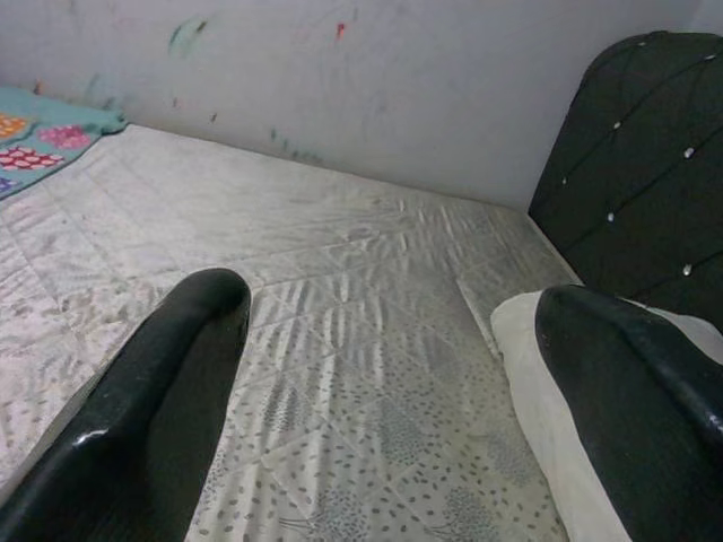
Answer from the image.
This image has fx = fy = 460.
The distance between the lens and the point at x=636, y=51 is 108.7 cm.
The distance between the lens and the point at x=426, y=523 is 46.6 cm.
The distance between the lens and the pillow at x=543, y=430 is 55.7 cm.
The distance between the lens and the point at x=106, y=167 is 103.4 cm.
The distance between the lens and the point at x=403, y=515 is 46.7 cm.
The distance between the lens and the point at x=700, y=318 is 74.0 cm.
